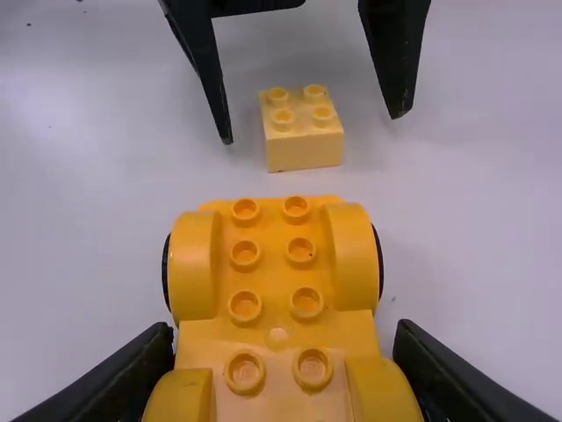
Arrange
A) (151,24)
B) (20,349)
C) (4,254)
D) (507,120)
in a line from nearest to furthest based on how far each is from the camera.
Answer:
(20,349), (4,254), (507,120), (151,24)

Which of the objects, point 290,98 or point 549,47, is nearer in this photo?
point 290,98

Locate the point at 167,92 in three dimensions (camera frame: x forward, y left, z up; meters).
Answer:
(0.191, 0.064, 0.068)

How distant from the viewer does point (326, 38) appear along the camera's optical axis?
0.23 m

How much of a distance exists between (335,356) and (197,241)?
0.147 ft

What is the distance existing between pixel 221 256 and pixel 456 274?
0.08 m

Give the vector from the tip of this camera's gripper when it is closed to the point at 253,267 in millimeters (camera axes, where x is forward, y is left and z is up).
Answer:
(1, 9, 20)

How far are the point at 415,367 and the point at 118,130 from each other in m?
0.17

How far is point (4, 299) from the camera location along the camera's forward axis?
0.12 metres

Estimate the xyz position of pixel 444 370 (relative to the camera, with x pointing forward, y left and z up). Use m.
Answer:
(0.066, -0.031, -0.030)

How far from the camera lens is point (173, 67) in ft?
0.68

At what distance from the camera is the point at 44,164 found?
0.16 m

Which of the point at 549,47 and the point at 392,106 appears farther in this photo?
the point at 549,47

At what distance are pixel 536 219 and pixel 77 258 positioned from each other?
0.578ft

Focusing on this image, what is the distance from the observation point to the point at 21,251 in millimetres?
128

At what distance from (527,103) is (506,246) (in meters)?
0.10

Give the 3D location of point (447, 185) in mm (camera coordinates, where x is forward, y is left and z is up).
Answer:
(146, -70, 13)

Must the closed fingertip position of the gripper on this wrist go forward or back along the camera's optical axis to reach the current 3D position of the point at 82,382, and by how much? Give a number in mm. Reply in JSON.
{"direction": "back", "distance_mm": 32}

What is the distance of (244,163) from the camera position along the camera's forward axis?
0.510 ft

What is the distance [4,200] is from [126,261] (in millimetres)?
68

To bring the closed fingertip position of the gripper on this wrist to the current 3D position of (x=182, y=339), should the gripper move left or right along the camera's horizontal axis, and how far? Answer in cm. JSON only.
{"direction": "left", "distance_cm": 2.5}

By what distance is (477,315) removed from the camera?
0.11m

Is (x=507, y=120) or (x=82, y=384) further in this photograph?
(x=507, y=120)

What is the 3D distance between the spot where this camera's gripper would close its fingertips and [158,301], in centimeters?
4.7

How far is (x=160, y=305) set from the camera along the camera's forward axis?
0.11 m

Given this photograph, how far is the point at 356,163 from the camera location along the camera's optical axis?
0.508 ft

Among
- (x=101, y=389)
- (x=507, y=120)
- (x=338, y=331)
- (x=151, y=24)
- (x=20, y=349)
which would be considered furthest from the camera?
(x=151, y=24)
